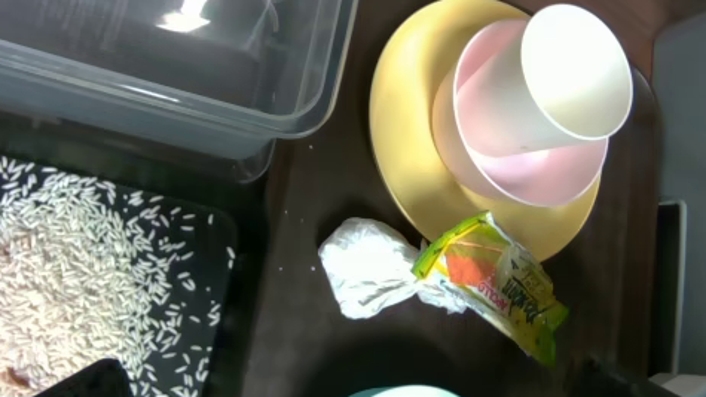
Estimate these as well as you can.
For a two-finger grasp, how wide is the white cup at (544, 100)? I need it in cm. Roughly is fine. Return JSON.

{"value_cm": 9}

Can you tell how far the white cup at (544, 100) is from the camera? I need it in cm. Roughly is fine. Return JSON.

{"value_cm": 26}

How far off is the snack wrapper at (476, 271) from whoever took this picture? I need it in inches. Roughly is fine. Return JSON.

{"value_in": 11}

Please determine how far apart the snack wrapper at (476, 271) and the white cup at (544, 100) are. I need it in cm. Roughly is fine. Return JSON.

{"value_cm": 10}

